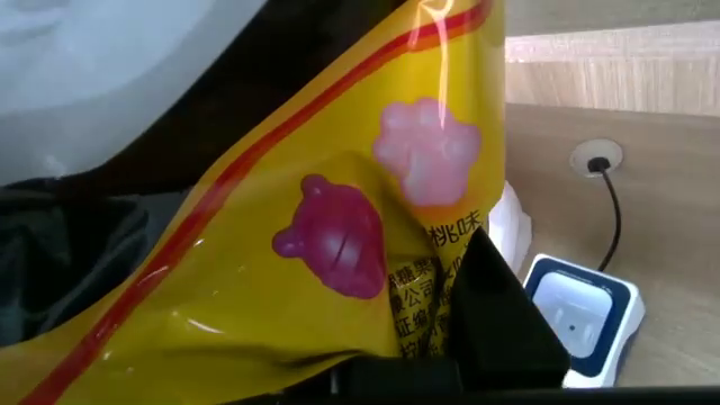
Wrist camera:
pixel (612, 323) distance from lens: 13.0 inches
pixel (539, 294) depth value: 14.3 inches
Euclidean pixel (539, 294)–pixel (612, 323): 2.5 inches
